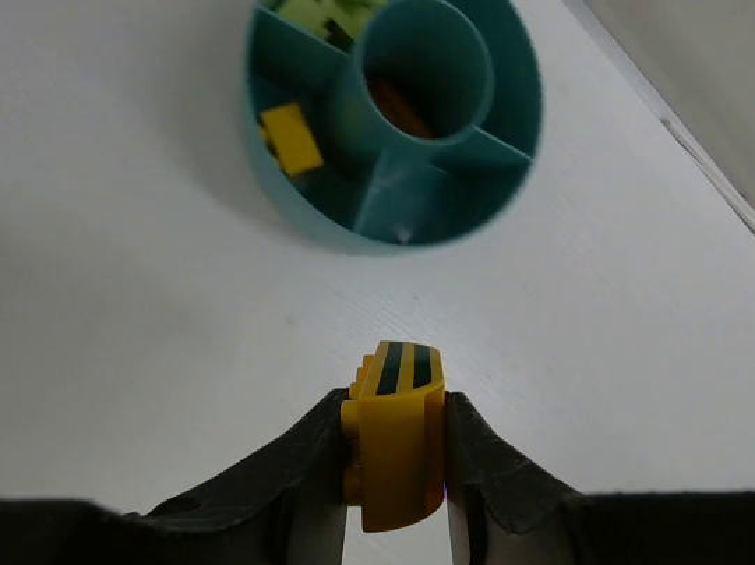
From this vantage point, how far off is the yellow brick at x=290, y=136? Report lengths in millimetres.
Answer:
272 mm
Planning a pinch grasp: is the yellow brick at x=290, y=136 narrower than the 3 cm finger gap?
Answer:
yes
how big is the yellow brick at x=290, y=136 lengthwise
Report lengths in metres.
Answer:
0.033 m
